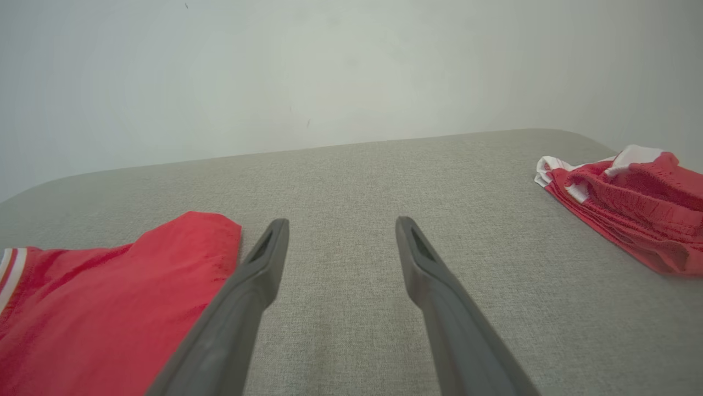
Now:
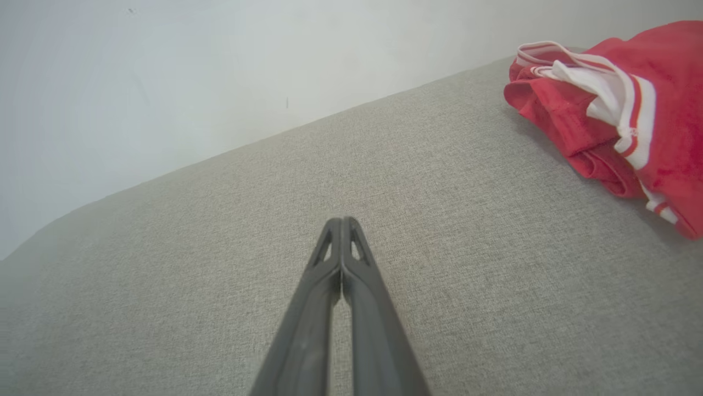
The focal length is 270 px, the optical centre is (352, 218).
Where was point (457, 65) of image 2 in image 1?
[469, 125]
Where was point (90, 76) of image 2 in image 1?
[129, 53]
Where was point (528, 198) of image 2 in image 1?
[520, 259]
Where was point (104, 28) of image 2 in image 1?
[155, 15]
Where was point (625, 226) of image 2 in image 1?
[599, 299]
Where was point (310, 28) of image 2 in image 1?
[346, 63]
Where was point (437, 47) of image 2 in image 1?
[455, 105]
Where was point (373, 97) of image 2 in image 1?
[389, 136]
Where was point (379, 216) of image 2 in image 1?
[387, 248]
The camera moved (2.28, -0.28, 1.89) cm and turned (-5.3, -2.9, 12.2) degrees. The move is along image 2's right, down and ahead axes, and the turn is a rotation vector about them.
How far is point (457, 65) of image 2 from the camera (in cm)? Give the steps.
In image 1: (469, 125)
Lens distortion: small
Corrected for the turn = (469, 125) rotated by (5.3, 2.9, -12.2) degrees = (464, 68)
Disparity in x = 464 - 457 = 7 px, too small to triangulate
Depth by eye: about 54.3 cm
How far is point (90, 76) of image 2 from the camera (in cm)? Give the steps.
In image 1: (129, 53)
Lens distortion: too large to triangulate
Depth by eye: about 51.3 cm
